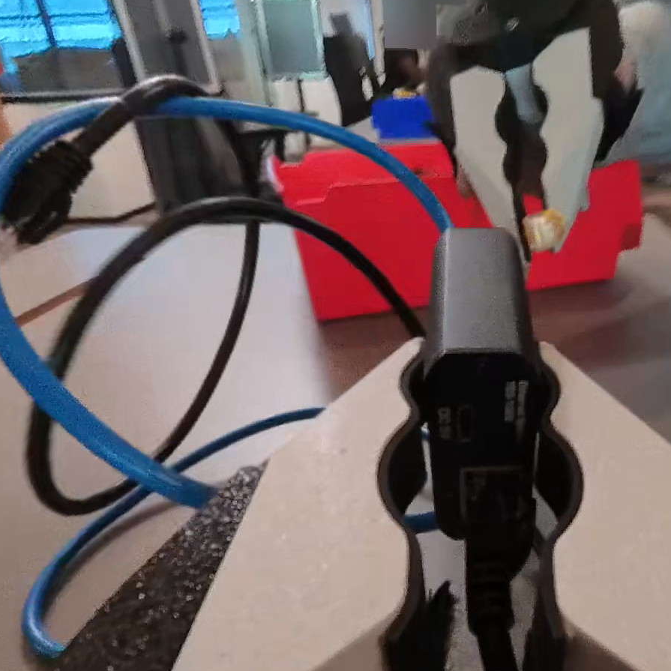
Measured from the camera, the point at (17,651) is 23.0 cm away.
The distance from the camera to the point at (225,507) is 8.9 cm.
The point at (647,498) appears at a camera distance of 7.7 cm.
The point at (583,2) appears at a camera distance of 26.7 cm.
